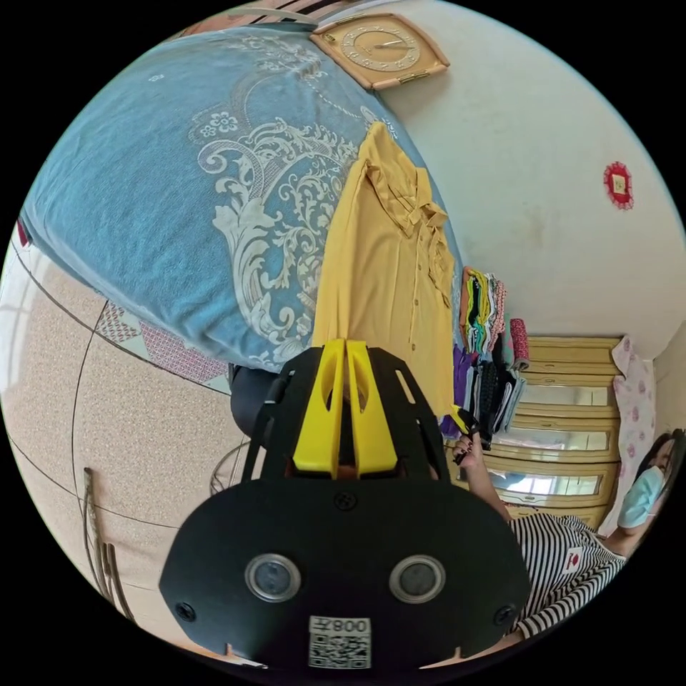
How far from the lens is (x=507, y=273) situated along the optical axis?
1.594 metres

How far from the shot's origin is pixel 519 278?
156.7 cm

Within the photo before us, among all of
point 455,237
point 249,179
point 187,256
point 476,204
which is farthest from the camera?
point 455,237

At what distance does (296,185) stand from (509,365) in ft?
8.043

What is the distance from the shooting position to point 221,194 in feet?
0.719

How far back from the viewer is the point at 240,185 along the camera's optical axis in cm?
24.0

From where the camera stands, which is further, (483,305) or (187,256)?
(483,305)

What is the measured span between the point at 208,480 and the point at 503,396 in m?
2.457

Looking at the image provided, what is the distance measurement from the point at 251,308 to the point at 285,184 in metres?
0.262

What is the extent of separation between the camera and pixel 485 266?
1.664m

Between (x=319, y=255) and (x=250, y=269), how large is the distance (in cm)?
16.0

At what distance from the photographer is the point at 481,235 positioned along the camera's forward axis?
1377 mm

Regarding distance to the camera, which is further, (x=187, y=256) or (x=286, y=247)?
(x=286, y=247)

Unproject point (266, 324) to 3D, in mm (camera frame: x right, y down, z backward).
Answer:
(-123, -39, -304)

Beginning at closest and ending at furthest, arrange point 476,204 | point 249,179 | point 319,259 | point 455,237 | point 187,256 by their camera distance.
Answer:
point 187,256 → point 249,179 → point 319,259 → point 476,204 → point 455,237

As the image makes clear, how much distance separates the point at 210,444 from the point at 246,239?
3.942 feet

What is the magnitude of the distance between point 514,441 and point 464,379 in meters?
1.558

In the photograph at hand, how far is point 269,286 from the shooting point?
0.297 meters

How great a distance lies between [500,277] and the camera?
1682mm

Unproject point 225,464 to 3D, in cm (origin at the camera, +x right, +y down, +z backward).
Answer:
(-75.5, 73.0, -102.0)

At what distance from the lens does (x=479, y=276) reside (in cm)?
149.8

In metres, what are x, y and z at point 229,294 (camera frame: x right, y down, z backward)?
(-0.165, -0.079, -0.254)

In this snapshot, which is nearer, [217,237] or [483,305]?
[217,237]
